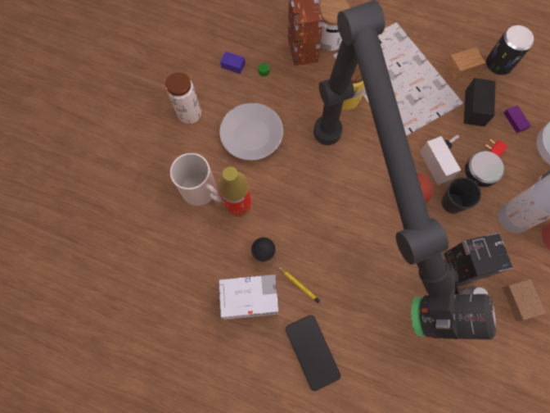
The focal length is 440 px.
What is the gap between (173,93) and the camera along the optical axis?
997 millimetres

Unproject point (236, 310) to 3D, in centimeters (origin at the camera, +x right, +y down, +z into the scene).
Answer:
(-7.9, 21.6, 91.9)

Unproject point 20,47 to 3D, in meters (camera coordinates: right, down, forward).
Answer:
(-0.682, -0.425, 1.207)

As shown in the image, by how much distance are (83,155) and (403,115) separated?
809 mm

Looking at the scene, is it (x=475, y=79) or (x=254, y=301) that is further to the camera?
(x=475, y=79)

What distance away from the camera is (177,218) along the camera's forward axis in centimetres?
105.0

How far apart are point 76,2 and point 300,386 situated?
3.840 ft

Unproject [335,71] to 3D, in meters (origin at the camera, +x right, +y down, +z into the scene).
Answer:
(0.115, -0.254, 0.834)

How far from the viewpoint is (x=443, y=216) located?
3.418 ft

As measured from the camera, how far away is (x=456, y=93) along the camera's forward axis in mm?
1147

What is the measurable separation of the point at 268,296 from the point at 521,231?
605mm

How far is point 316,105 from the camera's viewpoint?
1140 mm

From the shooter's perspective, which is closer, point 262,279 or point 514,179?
point 262,279

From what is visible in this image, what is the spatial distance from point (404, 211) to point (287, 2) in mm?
839

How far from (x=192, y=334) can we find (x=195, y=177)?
14.41 inches

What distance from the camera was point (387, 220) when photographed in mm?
1041

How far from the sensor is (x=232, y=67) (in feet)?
3.800

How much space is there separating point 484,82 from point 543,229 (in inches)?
15.05

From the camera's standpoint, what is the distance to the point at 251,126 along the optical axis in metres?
1.119

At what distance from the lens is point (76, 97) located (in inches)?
45.54
